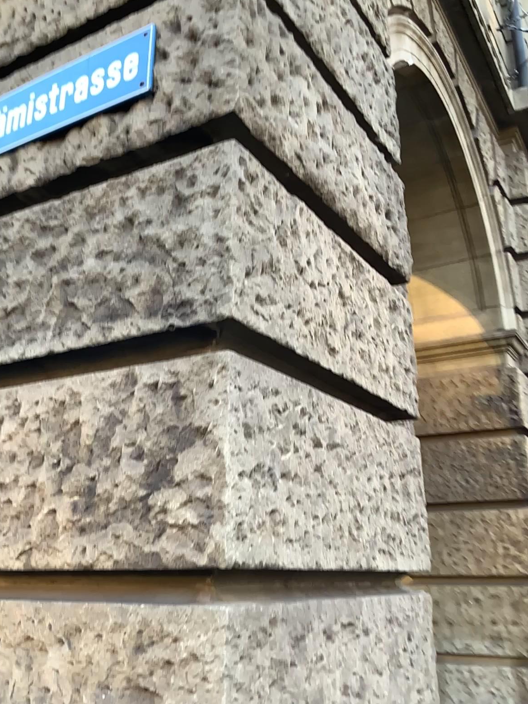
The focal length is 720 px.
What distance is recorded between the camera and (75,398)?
1688 millimetres

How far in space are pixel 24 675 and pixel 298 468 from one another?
0.75 meters

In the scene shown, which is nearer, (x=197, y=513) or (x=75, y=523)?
(x=197, y=513)

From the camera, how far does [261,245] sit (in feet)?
5.57

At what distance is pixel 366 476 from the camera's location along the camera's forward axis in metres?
2.05

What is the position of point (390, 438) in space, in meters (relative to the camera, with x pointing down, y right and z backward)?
(0.27, 0.39, -2.27)

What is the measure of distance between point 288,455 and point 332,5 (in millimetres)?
1634

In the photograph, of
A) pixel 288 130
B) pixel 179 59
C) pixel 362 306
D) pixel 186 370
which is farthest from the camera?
pixel 362 306

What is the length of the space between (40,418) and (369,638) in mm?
1007

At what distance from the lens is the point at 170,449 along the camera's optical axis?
1512 millimetres

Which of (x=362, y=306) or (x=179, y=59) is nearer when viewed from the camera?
(x=179, y=59)

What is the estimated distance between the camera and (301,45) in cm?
215

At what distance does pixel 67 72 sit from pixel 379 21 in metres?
1.56

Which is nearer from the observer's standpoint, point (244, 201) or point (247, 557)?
point (247, 557)

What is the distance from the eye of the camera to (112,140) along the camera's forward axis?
187 centimetres

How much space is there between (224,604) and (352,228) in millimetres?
1272

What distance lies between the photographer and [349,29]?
2.60 metres

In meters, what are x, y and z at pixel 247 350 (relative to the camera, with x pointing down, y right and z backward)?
(0.00, -0.04, -1.70)

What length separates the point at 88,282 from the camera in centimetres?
177

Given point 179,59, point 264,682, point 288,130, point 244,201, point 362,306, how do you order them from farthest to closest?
point 362,306
point 288,130
point 179,59
point 244,201
point 264,682

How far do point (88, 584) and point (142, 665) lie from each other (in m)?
0.33

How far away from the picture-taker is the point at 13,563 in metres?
1.66

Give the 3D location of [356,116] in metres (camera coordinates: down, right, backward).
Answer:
(-0.81, 0.32, -2.48)
